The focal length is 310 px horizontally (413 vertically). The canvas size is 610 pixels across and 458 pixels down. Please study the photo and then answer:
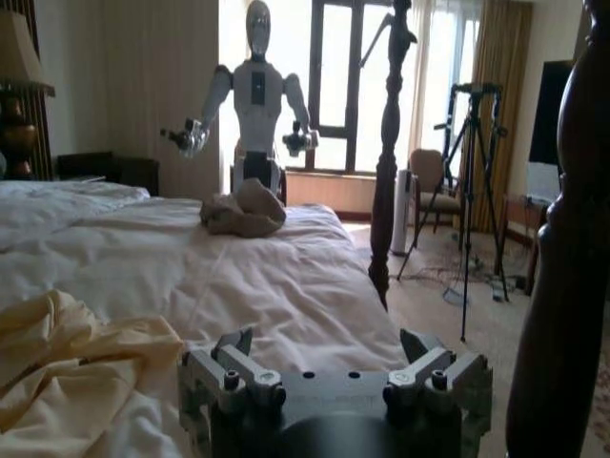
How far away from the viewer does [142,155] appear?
331.7cm

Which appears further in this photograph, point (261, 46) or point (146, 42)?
point (146, 42)

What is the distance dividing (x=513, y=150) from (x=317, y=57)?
296.6 centimetres

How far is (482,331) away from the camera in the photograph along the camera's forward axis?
77.73 inches

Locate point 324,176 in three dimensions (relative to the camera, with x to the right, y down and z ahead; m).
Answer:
(0.244, -0.626, 4.481)

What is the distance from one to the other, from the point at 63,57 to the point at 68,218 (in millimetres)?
2180

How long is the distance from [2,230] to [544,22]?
538.2cm

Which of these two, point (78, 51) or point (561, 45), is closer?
point (78, 51)

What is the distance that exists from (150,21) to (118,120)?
0.838m

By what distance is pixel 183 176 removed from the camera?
3.389m

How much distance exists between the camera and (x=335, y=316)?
65.7cm

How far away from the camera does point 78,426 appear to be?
1.207ft

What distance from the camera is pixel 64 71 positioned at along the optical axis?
260.6 cm

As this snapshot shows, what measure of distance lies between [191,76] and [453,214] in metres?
3.224

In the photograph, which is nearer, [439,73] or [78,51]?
[78,51]

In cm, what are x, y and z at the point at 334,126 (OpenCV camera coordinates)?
(39.9, -122.5, 467.1)

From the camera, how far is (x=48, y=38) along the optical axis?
2429 millimetres

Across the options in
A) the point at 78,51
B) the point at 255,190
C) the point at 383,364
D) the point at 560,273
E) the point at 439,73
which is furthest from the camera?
the point at 439,73

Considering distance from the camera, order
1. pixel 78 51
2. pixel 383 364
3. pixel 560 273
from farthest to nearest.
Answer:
pixel 78 51
pixel 383 364
pixel 560 273

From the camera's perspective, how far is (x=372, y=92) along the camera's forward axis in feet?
15.060

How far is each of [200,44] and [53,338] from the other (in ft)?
10.955

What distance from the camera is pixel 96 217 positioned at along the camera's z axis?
121.4cm

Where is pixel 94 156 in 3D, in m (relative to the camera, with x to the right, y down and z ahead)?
(-2.024, -0.555, 2.927)
